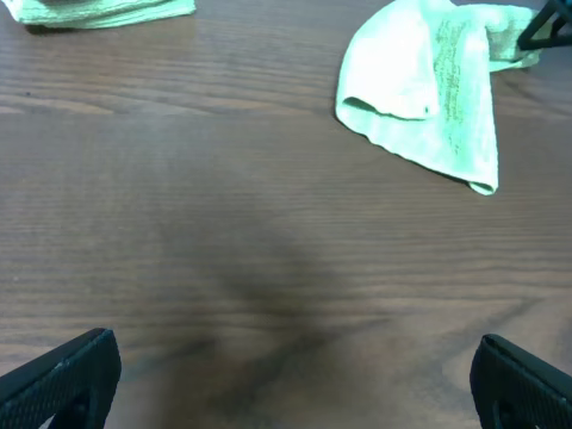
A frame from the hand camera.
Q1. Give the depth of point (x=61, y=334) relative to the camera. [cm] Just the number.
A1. 20.4

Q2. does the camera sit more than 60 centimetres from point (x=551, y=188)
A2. no

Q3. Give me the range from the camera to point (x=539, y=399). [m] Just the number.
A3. 0.069

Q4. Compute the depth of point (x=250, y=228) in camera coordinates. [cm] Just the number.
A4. 25.8

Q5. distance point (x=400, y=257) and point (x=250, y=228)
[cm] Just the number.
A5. 10.4

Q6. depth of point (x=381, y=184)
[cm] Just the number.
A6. 29.8

